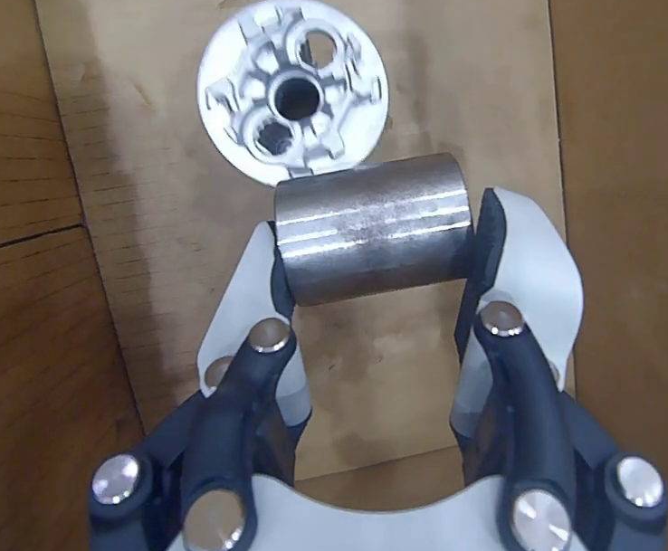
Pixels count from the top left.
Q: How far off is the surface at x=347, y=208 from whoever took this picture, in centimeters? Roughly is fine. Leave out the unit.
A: 11
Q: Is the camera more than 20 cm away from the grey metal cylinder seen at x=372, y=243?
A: Nope.
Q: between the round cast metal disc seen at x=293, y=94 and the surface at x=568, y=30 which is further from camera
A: surface at x=568, y=30
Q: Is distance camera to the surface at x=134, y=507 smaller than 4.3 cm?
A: Nope.
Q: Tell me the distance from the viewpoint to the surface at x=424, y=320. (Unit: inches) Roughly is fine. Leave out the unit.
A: 8
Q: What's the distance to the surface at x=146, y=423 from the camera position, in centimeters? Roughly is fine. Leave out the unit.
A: 22
